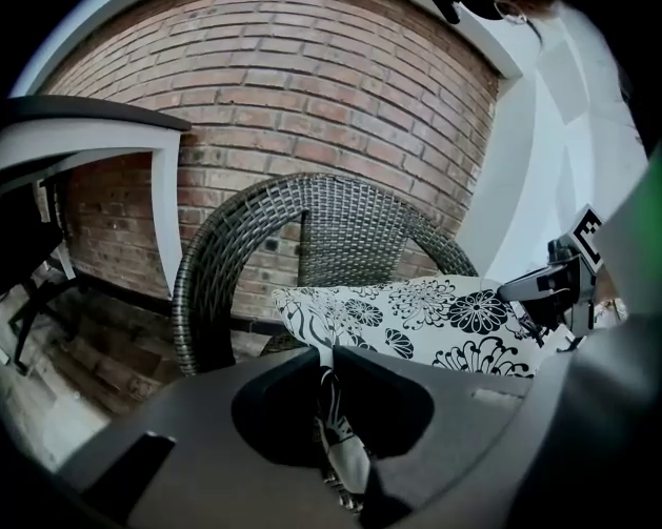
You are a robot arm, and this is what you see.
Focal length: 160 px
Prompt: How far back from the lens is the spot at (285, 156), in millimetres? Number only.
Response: 367

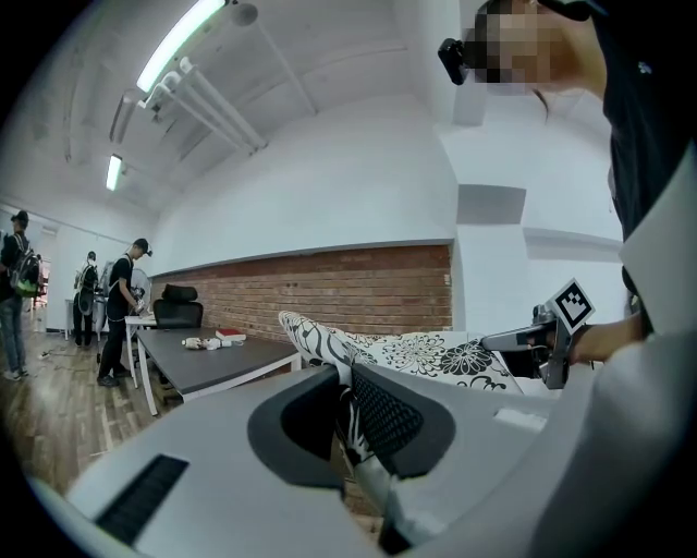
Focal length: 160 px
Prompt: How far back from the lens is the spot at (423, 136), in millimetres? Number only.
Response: 962

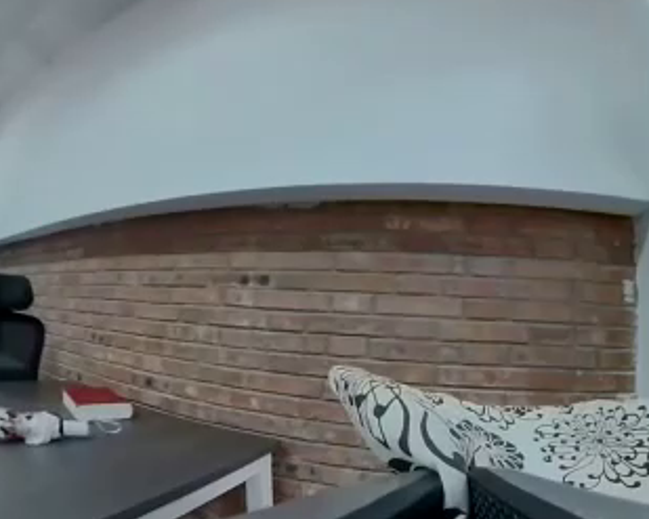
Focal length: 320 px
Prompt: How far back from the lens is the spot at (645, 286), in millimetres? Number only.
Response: 522

